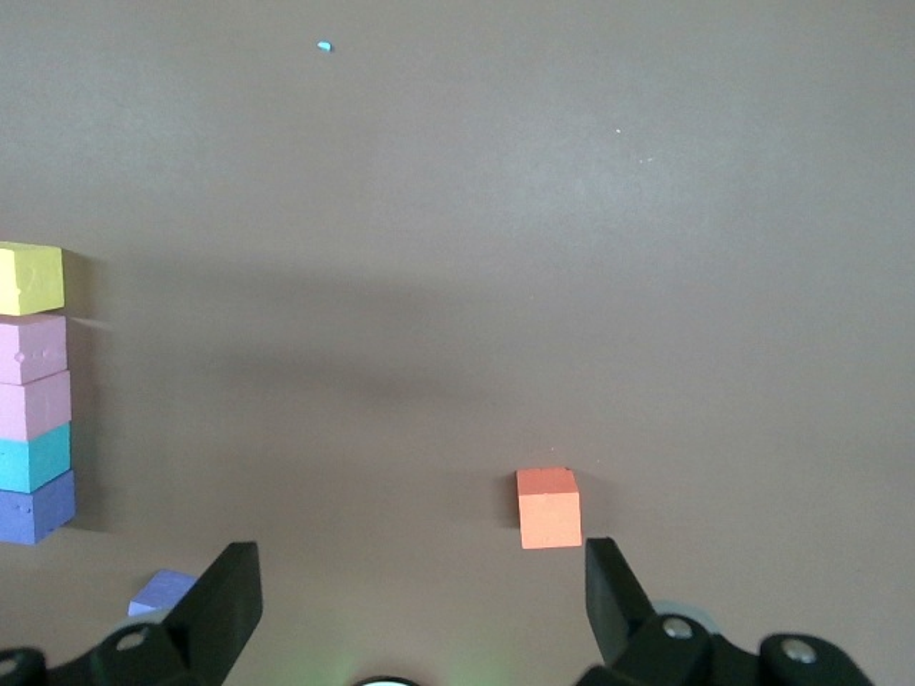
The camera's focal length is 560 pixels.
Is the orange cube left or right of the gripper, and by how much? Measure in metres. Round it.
0.10 right

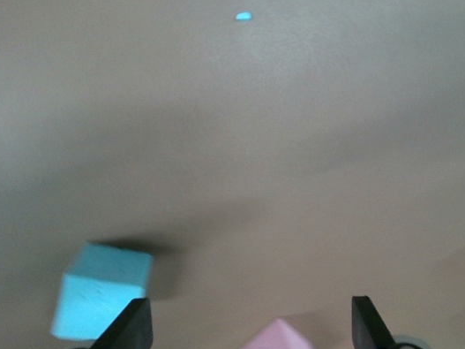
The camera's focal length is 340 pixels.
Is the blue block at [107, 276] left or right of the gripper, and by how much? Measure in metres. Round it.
0.13 left

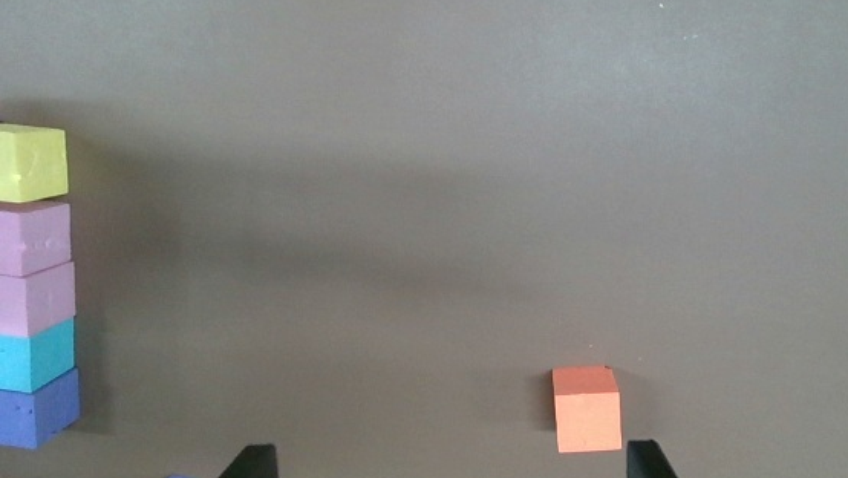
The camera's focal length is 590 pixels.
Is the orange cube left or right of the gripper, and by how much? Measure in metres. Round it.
0.10 right

